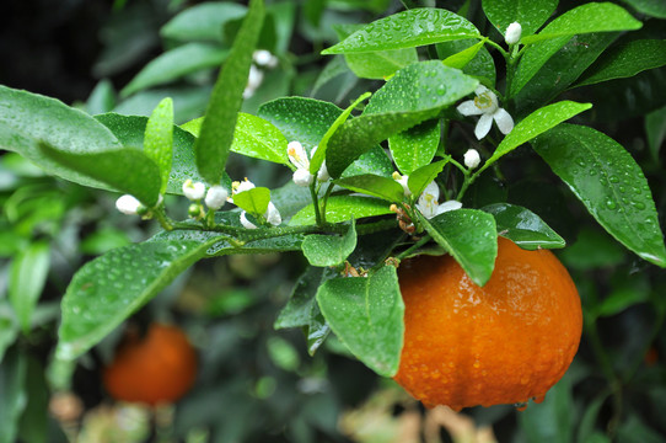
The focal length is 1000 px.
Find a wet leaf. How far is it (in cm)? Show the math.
Position in the image: (407, 31)
Endpoints: (322, 52), (468, 21)
Size in the image = sqrt((468 - 322)^2 + (52 - 21)^2) = 149 px
Real size: about 5.6 cm
Distance = focal length * real size / size in the image = 1000 * 5.6 / 149 = 37.6 cm
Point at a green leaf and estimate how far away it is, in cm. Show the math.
Position in the image: (119, 289)
Endpoints: (58, 335), (219, 238)
Size in the image = sqrt((219 - 58)^2 + (335 - 238)^2) = 188 px
Real size: about 6.0 cm
Distance = focal length * real size / size in the image = 1000 * 6.0 / 188 = 31.9 cm
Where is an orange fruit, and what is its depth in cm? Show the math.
Position in the image: (488, 329)
Endpoints: (402, 351), (579, 309)
Size in the image = sqrt((579 - 402)^2 + (351 - 309)^2) = 182 px
Real size: about 6.9 cm
Distance = focal length * real size / size in the image = 1000 * 6.9 / 182 = 37.9 cm
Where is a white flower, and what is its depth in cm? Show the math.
Position in the image: (487, 112)
Endpoints: (467, 100), (509, 132)
Size in the image = sqrt((509 - 467)^2 + (132 - 100)^2) = 53 px
Real size: about 2.1 cm
Distance = focal length * real size / size in the image = 1000 * 2.1 / 53 = 39.6 cm
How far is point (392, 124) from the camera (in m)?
0.343
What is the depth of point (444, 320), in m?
0.373
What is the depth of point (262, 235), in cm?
36.8
